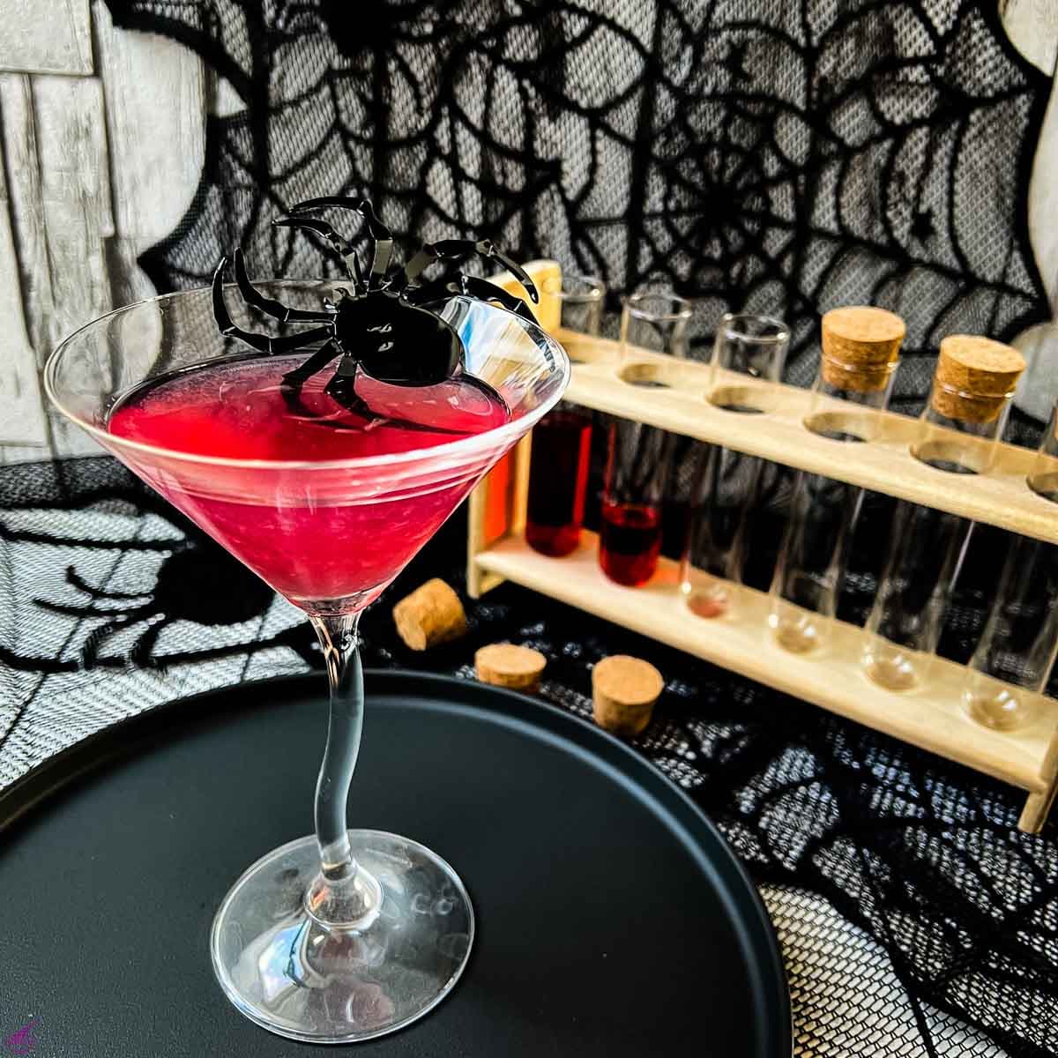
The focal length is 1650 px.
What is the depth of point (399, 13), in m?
0.580
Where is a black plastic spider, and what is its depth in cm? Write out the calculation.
Position in the image: (371, 309)
Endpoints: (216, 316), (536, 300)
Apparent span = √((536 − 216)² + (316 − 300)²) = 320 px
Actual span ≈ 7.4 cm
Distance = focal length × actual span ÷ apparent span = 1650 × 7.4 ÷ 320 = 38.2 cm
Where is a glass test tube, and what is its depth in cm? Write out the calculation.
Position in the image: (929, 528)
Endpoints: (888, 687), (986, 340)
Apparent span = √((986 − 888)² + (687 − 340)²) = 361 px
Actual span ≈ 11.4 cm
Distance = focal length × actual span ÷ apparent span = 1650 × 11.4 ÷ 361 = 52.1 cm
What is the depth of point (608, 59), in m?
0.556
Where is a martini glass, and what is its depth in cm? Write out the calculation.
Position in the image: (330, 562)
Endpoints: (287, 286), (361, 1038)
Apparent span = √((361 − 287)² + (1038 − 286)²) = 756 px
Actual span ≈ 19.1 cm
Distance = focal length × actual span ÷ apparent span = 1650 × 19.1 ÷ 756 = 41.7 cm
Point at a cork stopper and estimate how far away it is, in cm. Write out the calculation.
Position in the image: (974, 376)
Endpoints: (937, 411), (1009, 345)
Apparent span = √((1009 − 937)² + (411 − 345)²) = 98 px
Actual span ≈ 2.8 cm
Distance = focal length × actual span ÷ apparent span = 1650 × 2.8 ÷ 98 = 47.1 cm
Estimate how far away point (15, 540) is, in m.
0.626
